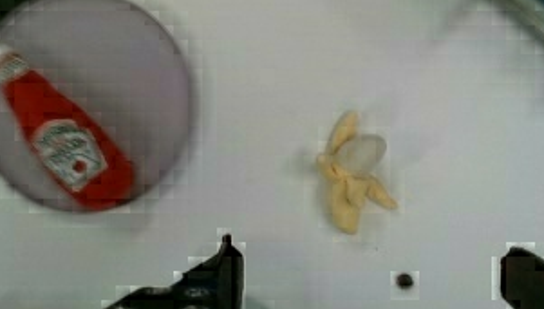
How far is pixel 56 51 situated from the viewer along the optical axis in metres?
0.530

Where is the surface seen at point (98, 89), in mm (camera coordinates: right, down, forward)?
(-167, -62, 534)

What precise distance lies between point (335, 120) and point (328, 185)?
0.065m

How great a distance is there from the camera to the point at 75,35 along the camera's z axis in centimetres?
53.1

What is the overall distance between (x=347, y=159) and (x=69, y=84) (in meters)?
0.278

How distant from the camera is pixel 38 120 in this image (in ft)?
1.655

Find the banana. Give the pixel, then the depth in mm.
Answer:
[353, 185], 549 mm

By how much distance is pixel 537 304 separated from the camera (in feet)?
0.496

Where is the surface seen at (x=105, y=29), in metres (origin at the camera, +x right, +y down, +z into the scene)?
(-0.159, -0.119, 0.534)

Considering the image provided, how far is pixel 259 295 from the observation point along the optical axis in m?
0.545

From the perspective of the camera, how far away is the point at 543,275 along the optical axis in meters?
0.151

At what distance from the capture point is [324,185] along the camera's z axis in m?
0.552

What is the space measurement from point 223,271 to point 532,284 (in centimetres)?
8.6

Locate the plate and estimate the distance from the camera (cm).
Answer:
[141,69], 53.7 cm

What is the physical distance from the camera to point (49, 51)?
0.529 metres
